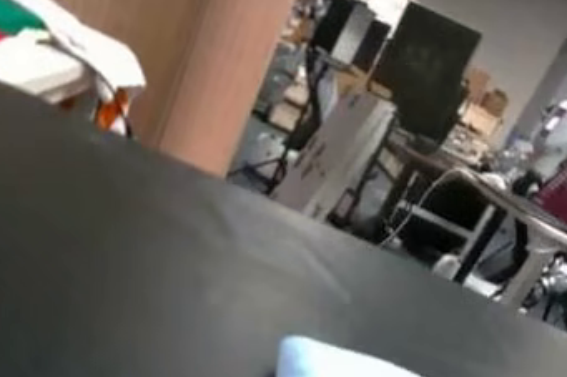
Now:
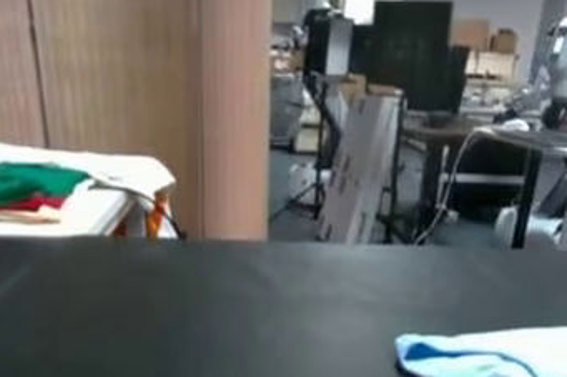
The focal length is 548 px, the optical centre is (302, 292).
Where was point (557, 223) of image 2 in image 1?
[495, 287]
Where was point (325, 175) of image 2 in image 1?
[292, 154]
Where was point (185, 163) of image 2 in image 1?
[158, 79]
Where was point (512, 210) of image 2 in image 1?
[454, 259]
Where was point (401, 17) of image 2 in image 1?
[429, 28]
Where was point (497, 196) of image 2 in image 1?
[445, 242]
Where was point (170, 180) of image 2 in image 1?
[140, 82]
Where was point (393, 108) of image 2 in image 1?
[386, 114]
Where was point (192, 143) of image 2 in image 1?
[173, 61]
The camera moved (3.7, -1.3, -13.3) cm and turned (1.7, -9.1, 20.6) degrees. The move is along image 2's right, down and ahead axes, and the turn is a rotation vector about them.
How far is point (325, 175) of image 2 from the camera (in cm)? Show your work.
Same point in image 1: (292, 154)
Lens distortion: small
Corrected for the turn = (292, 154) rotated by (-1.7, 9.1, -20.6) degrees = (332, 167)
Parallax in y = 167 - 175 = -8 px, too small to triangulate
Depth by eye ≈ 395.2 cm
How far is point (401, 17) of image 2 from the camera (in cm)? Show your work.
Same point in image 1: (429, 28)
Lens distortion: small
Corrected for the turn = (429, 28) rotated by (-1.7, 9.1, -20.6) degrees = (417, -5)
Parallax in y = -5 - 17 = -22 px
Pixels from centre = -5 - 292 = -297 px
Depth = (focal length · move down - pixels from centre · move ahead) / parallax = (548 · (-1.3) - (-297) · (-13.3)) / (-22) = (-712.4 - 3950.1) / (-22) = -4662.5 / (-22) = 211.9 cm
